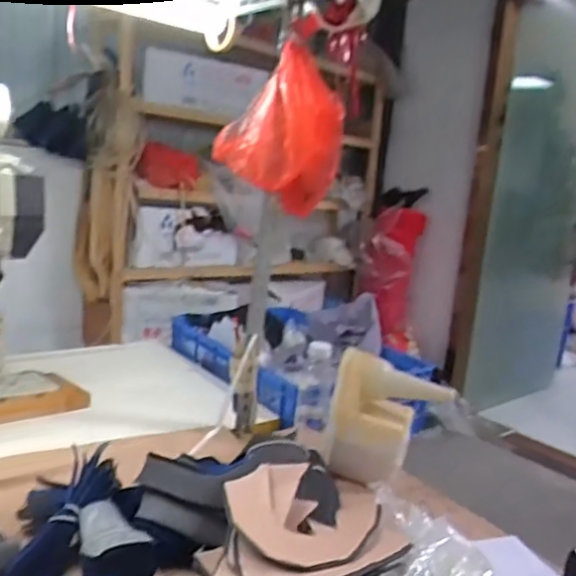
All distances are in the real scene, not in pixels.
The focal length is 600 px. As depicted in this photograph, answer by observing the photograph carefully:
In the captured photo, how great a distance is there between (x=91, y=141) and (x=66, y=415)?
1.407 metres

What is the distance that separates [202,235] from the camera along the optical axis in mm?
2472

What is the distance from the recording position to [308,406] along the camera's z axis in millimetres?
1054

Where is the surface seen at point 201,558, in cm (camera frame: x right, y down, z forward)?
(-10.2, 31.8, 70.5)

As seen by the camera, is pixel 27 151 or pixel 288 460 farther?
pixel 27 151

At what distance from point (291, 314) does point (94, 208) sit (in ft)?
3.199

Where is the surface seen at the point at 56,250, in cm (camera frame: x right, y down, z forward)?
(-91.1, -14.6, 235.4)

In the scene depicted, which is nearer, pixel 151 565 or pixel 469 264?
pixel 151 565

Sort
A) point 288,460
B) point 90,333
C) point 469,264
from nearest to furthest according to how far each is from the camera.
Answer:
point 288,460 → point 90,333 → point 469,264

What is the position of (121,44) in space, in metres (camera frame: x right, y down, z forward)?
(-0.594, -0.870, 2.139)

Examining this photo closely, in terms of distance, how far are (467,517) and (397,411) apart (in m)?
0.188

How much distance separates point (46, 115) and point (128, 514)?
1881mm

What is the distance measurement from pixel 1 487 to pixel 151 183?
169.5 cm

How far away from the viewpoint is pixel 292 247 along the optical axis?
2898 millimetres

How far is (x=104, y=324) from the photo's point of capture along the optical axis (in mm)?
2316

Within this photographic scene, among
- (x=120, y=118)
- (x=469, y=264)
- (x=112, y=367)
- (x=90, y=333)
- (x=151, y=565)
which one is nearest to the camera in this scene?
(x=151, y=565)

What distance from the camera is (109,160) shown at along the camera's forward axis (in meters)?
2.142

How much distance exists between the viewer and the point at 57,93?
2.364 m

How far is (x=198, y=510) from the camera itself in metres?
0.753

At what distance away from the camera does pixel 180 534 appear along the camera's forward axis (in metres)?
0.735

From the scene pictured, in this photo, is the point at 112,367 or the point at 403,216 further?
the point at 403,216

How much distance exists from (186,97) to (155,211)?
465 mm

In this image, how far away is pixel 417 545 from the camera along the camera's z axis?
0.699 meters
